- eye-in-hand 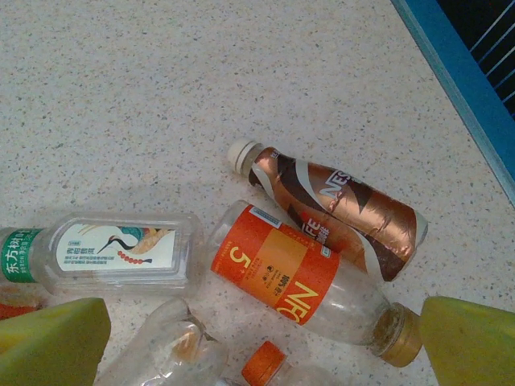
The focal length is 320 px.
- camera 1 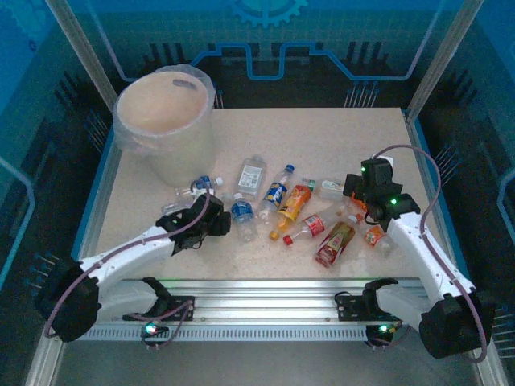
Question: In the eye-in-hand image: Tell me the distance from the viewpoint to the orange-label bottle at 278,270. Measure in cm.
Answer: 20.6 centimeters

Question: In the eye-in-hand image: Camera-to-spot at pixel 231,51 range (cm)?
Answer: 34.4 centimeters

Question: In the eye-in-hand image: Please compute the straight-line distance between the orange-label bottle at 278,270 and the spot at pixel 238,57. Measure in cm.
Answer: 24.3 centimeters

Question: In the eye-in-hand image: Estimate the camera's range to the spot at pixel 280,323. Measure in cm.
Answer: 24.8 centimeters

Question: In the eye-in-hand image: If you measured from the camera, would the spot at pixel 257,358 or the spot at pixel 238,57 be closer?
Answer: The spot at pixel 257,358

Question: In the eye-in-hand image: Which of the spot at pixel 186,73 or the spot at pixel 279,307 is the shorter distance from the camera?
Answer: The spot at pixel 279,307

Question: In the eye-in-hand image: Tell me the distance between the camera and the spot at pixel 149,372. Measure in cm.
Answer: 19.1 centimeters

